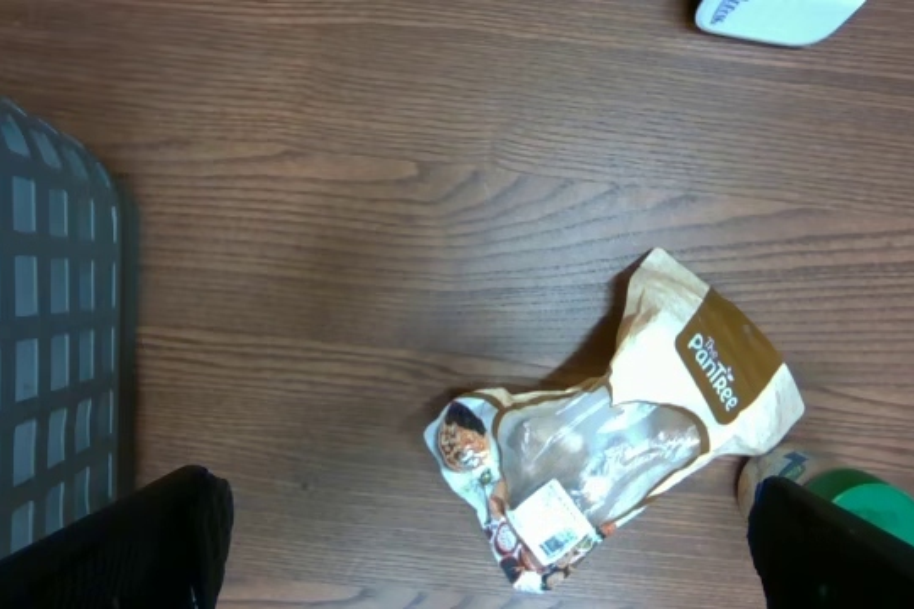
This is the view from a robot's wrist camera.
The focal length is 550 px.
**How big is the sideways gap from the hand to the grey basket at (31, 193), and which way? (in meters)**
0.195 left

**If we only count the gripper's forward direction, how far is the grey basket from the fingertips? (in meters) Leave out the unit.**
0.160

**How deep is the green-lidded jar relative to the fingertips, in the gripper's pointing direction? (in meters) Leave out the unit.**
0.149

**What lateral offset separates the green-lidded jar from the gripper's fingertips? (in meters)**
0.206 right

